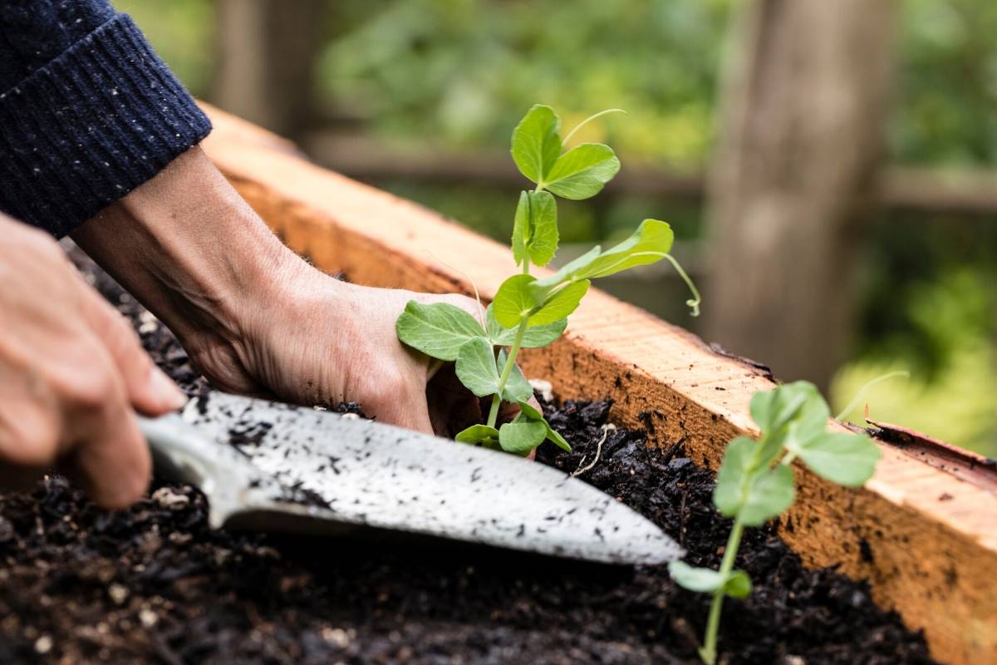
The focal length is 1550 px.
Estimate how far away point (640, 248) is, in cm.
53.9
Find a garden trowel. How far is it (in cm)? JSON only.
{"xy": [387, 485], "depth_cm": 53.5}
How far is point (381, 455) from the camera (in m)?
0.544
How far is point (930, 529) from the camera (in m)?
0.511
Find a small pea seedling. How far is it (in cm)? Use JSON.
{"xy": [527, 293], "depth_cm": 55.7}
